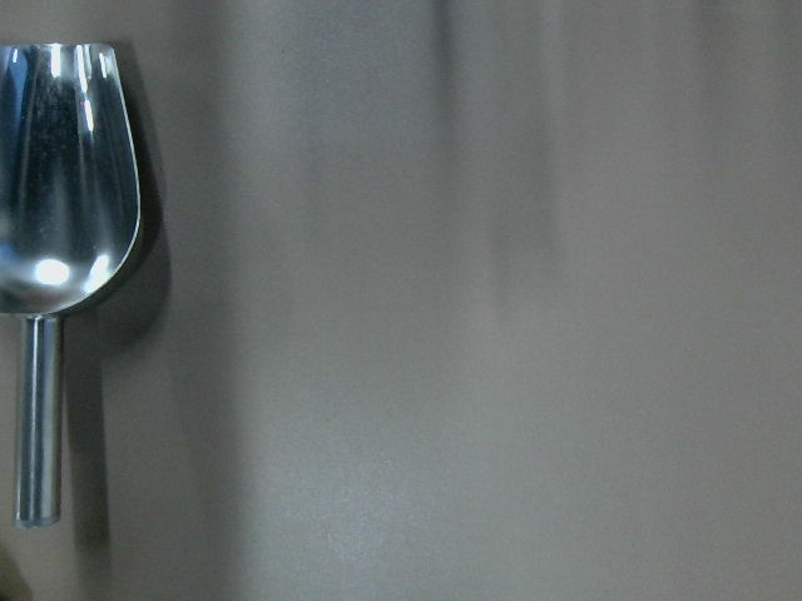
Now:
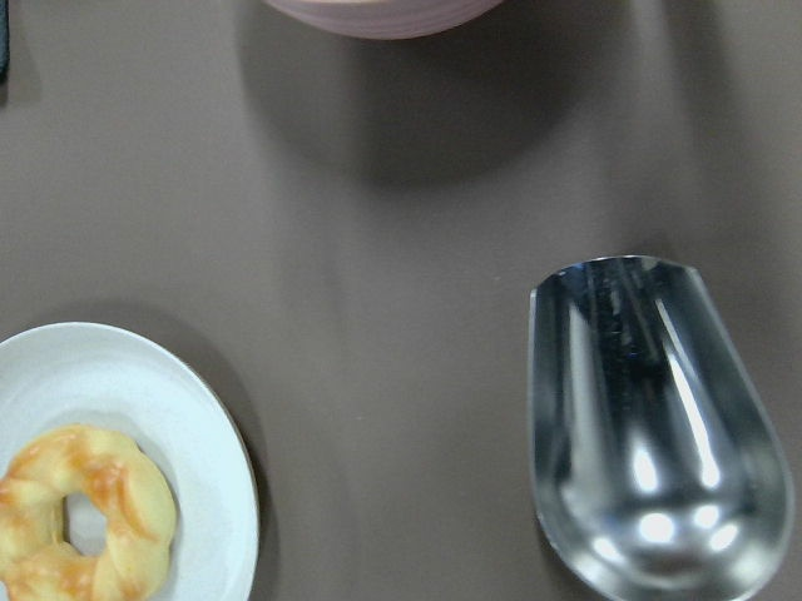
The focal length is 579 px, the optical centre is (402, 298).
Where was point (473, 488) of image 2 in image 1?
out of view
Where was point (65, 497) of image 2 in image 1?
out of view
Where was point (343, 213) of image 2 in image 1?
out of view
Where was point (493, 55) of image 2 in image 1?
out of view
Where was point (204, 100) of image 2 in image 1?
out of view
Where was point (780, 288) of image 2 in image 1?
[221, 92]
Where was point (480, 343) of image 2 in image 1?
out of view
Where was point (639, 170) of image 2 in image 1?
out of view
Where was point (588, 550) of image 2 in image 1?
out of view
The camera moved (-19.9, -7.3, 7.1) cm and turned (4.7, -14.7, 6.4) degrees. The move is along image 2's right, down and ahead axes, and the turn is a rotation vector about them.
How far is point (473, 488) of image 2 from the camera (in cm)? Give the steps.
Same point in image 1: out of view, so can't triangulate
Depth by eye: about 28.7 cm
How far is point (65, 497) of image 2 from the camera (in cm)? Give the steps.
Same point in image 1: out of view, so can't triangulate
Depth by eye: about 32.1 cm
